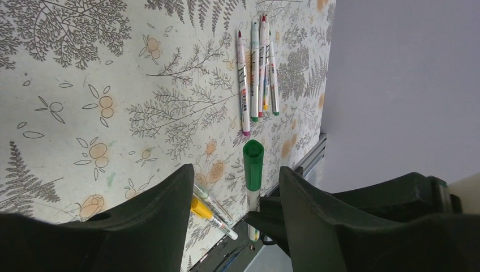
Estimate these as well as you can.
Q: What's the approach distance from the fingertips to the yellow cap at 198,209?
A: 3.7 cm
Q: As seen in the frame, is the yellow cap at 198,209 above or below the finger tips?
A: Below
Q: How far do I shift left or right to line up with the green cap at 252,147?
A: Right 0.9 cm
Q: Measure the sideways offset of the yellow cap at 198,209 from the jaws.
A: Left 4.7 cm
